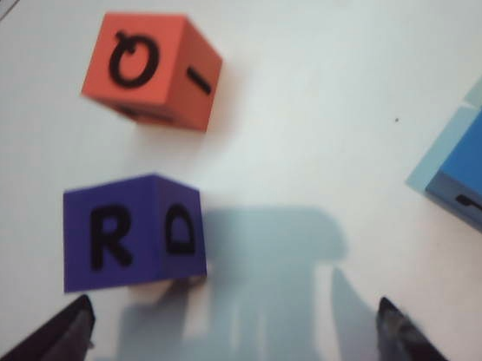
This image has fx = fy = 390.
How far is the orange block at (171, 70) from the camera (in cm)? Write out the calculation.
Physical size ≈ 6.9 cm
Endpoints: (93, 52), (217, 81)
Size in the image = sqrt((217 - 93)^2 + (81 - 52)^2) = 127 px
Depth = focal length * physical size / size in the image = 390 * 6.9 / 127 = 21.2 cm
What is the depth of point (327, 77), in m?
0.231
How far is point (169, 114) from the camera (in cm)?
21.4
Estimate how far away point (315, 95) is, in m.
0.230
